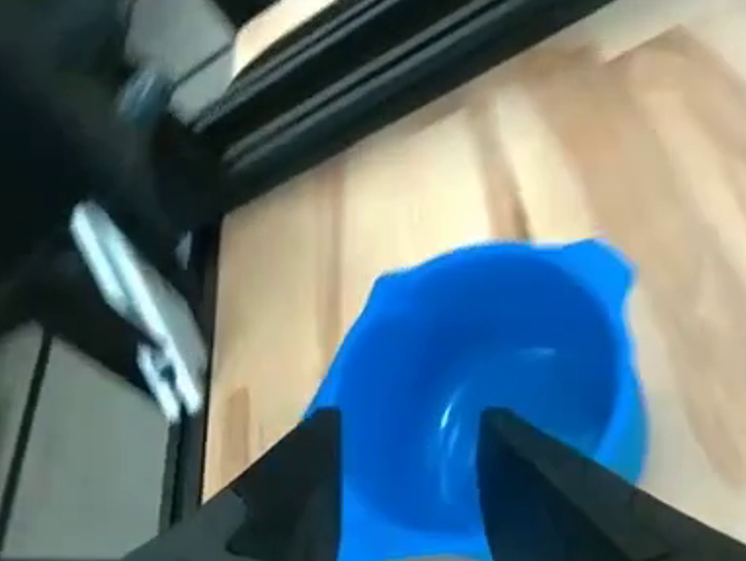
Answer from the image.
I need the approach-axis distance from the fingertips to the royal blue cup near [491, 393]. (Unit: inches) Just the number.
3.0
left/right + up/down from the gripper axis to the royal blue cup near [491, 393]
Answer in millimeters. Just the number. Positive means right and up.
[+31, -29]
